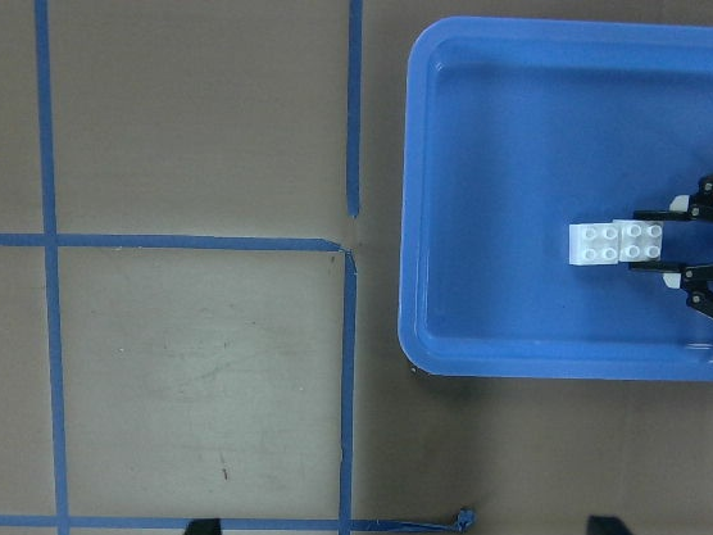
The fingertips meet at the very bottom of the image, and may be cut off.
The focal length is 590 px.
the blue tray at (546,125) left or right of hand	right
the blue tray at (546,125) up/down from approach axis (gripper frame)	0.167 meters up
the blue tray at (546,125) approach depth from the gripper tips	0.329 meters
